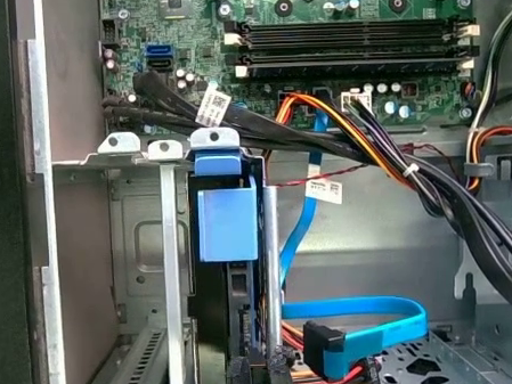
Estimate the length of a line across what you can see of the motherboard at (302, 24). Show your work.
Actual size ~ 23.6 cm
Endpoints: (103, 24), (476, 24)
Apparent size = 476 - 103 = 373 px
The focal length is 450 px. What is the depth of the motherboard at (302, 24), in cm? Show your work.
Depth = focal length * actual size / apparent size = 450 * 23.6 / 373 = 28.5 cm
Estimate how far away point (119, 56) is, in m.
0.295
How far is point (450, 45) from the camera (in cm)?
29.0
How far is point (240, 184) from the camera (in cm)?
16.9
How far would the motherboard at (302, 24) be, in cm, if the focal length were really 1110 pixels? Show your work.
Depth = focal length * actual size / apparent size = 1110 * 23.6 / 373 = 70.2 cm
